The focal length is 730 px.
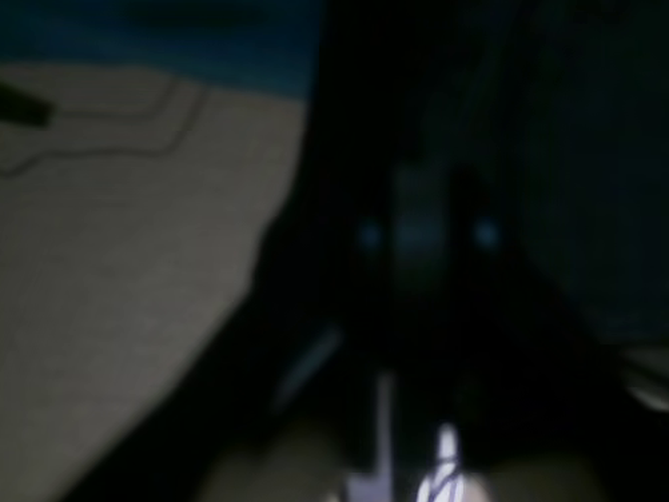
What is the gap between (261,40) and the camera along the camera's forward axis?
0.153m

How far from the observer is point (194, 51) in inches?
6.07

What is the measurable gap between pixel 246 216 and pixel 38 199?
0.236m

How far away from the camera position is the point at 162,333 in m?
0.918

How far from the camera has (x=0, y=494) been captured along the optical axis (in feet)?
3.008

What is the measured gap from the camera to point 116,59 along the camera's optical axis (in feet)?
0.521

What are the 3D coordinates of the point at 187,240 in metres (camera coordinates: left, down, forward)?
(0.174, -0.011, 0.910)

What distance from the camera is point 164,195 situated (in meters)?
0.902

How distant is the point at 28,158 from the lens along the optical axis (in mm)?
883

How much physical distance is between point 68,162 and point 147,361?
253 millimetres

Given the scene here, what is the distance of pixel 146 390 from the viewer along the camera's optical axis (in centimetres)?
92.2

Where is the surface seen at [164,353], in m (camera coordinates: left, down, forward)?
(0.205, 0.127, 0.920)

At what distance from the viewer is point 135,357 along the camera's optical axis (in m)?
0.917

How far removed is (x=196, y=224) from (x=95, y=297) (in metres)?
0.147

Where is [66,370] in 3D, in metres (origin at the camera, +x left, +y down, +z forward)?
(0.318, 0.145, 0.910)
